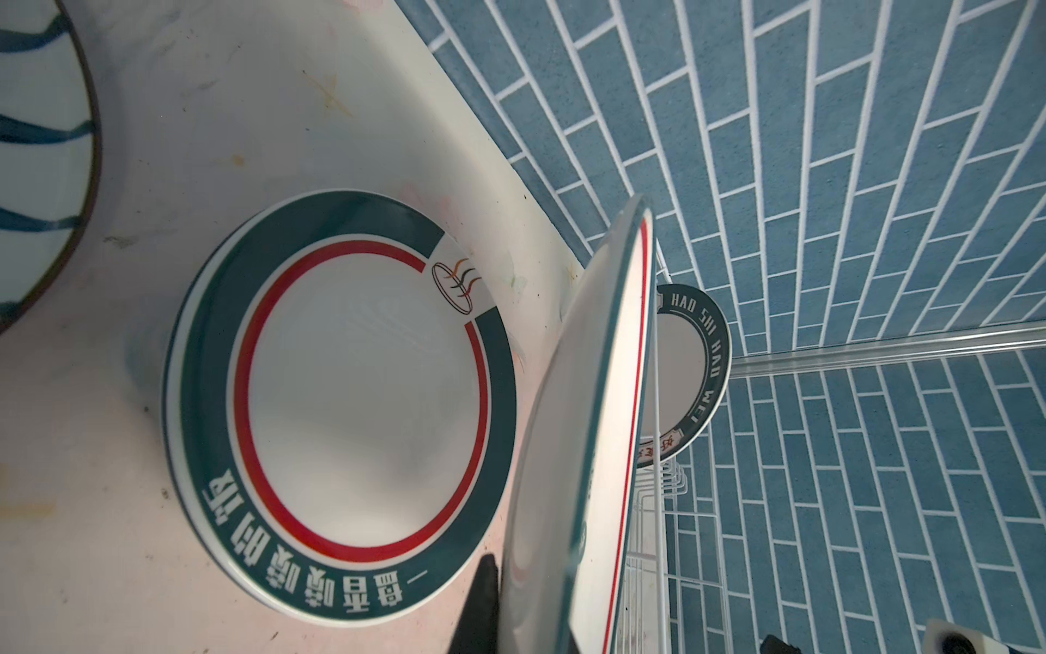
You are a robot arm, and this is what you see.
(1) Quick check: width of the lettered plate located at (339, 382)?
A: 39 centimeters B: 10 centimeters C: 20 centimeters D: 79 centimeters
Solution: C
(2) What distance separates the lettered plate located at (339, 382) from the camera?
A: 19 centimeters B: 12 centimeters
Solution: A
